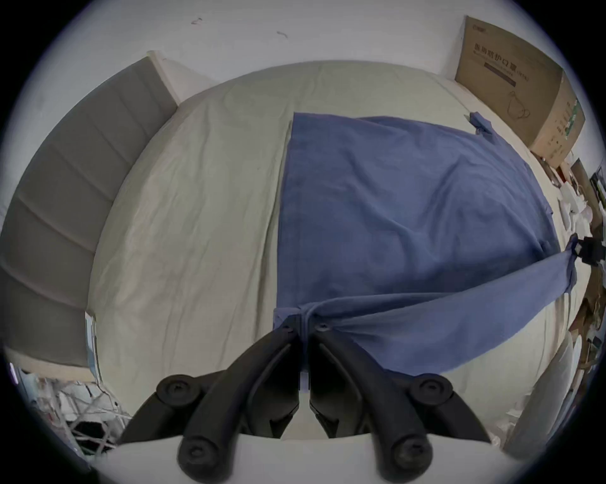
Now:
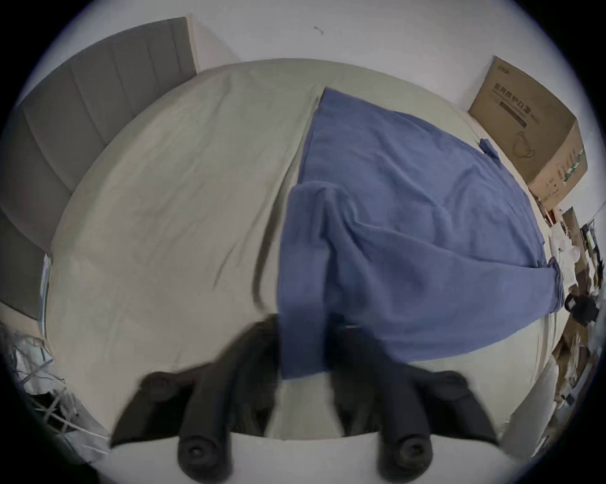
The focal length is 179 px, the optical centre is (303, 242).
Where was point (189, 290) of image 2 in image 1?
[216, 332]
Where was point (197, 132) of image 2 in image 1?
[190, 189]
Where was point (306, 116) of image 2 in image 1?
[281, 151]
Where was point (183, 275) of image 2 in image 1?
[210, 322]
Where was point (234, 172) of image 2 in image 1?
[228, 231]
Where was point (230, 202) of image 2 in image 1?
[231, 261]
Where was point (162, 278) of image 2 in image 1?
[195, 325]
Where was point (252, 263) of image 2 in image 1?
[255, 309]
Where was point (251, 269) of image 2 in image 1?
[255, 313]
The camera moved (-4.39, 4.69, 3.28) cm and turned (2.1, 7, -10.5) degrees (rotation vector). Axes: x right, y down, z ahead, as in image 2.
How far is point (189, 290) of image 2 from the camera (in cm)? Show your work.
Match in image 1: (216, 332)
Lens distortion: too large to triangulate
Estimated depth ≈ 11.7 cm
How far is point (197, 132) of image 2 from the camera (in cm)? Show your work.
Match in image 1: (190, 189)
Lens distortion: too large to triangulate
Estimated depth ≈ 20.3 cm
